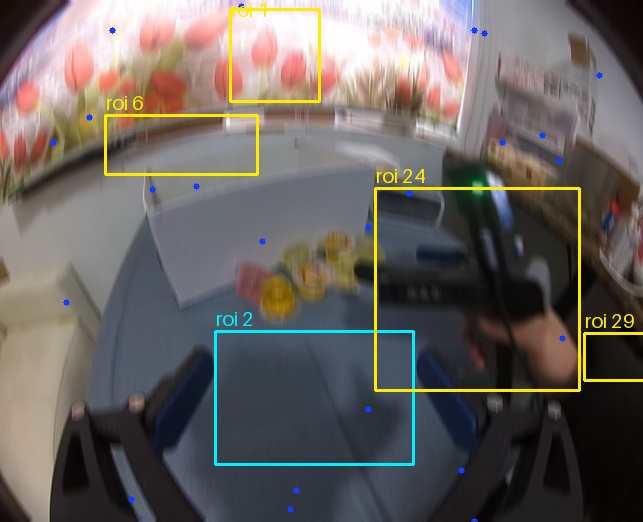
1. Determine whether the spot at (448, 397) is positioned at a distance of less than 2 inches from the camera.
no
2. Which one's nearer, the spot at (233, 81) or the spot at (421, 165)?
It looks like the spot at (233, 81) is nearer.
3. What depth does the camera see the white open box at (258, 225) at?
Its depth is about 10.0 inches.
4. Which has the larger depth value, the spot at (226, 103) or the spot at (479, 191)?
The spot at (226, 103) is further away.
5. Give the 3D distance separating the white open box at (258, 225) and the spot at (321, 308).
The distance is about 4.4 inches.
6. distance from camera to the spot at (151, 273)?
Its depth is about 11.2 inches.
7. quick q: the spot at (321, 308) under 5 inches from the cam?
no
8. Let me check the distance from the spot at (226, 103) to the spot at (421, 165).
About 23.0 inches, straight-line.
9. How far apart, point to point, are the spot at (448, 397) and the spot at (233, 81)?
Somewhere around 23.2 inches.
